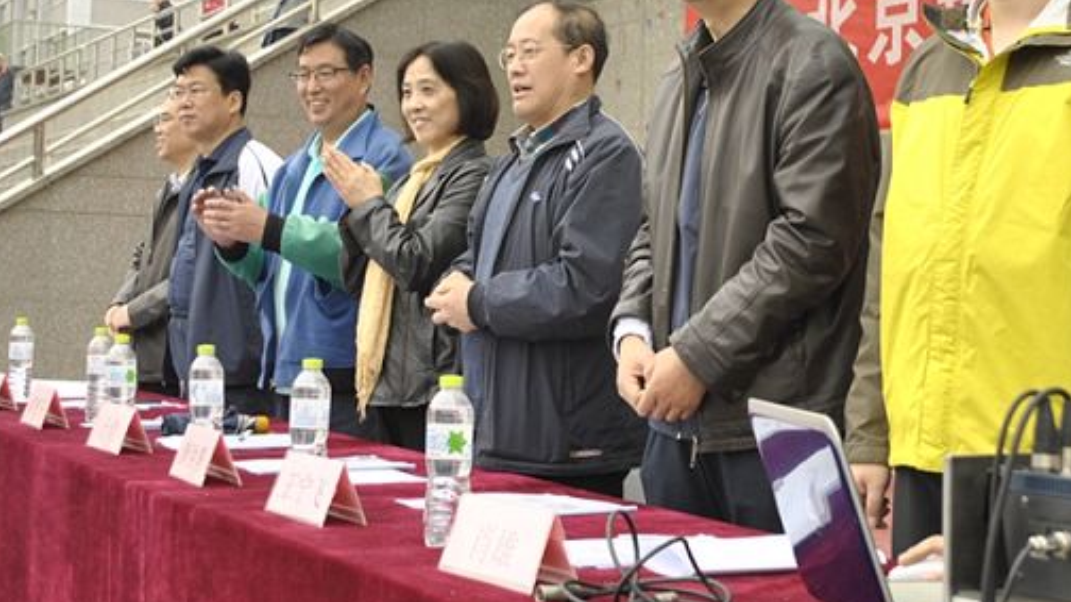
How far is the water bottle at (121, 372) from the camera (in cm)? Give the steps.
Edges: (124, 332), (116, 404)
Real size ≈ 15.4 cm
Size in the image = √((124 − 116)² + (404 − 332)²) = 72 px
Focal length ≈ 1810 px
Depth = focal length × real size / size in the image = 1810 × 15.4 / 72 = 387.1 cm
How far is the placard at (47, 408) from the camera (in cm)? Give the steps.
Edges: (19, 420), (68, 420)
Real size ≈ 11.2 cm
Size in the image = 68 − 19 = 49 px
Depth = focal length × real size / size in the image = 1810 × 11.2 / 49 = 413.7 cm
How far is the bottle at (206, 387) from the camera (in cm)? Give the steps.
Edges: (204, 343), (207, 426)
Real size ≈ 14.7 cm
Size in the image = √((207 − 204)² + (426 − 343)²) = 83 px
Depth = focal length × real size / size in the image = 1810 × 14.7 / 83 = 320.6 cm
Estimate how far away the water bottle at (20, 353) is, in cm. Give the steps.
Edges: (21, 314), (19, 402)
Real size ≈ 23.2 cm
Size in the image = √((21 − 19)² + (402 − 314)²) = 88 px
Depth = focal length × real size / size in the image = 1810 × 23.2 / 88 = 477.2 cm
